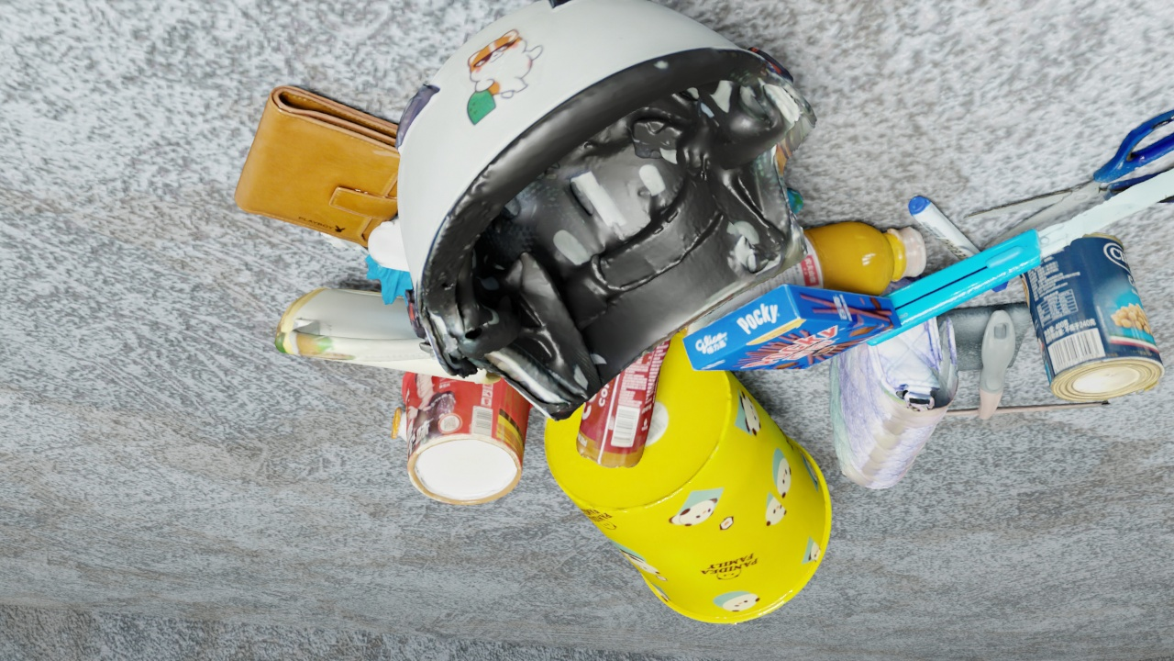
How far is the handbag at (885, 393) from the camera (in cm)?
72.8
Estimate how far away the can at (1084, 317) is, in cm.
64.7
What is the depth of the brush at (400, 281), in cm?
62.2
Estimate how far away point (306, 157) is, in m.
0.57
